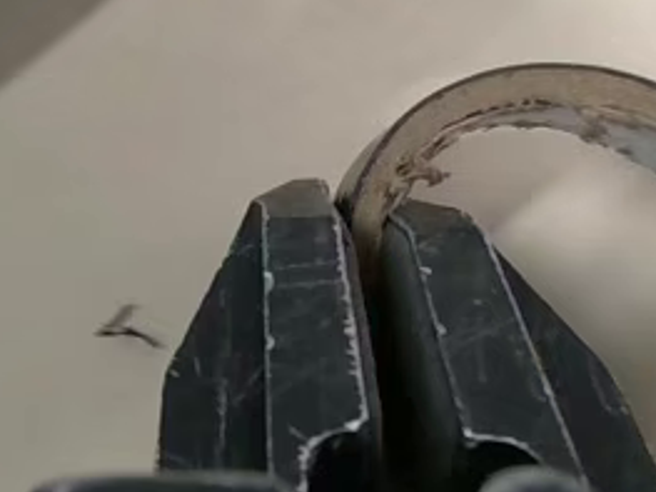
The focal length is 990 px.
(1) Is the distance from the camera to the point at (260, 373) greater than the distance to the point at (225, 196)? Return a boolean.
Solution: False
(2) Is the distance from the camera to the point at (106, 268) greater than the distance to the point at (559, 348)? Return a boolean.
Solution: True
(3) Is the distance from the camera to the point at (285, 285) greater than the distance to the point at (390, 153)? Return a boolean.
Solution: False
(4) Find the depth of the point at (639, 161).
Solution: 4.4 inches
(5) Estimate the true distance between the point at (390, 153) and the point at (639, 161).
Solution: 1.1 inches
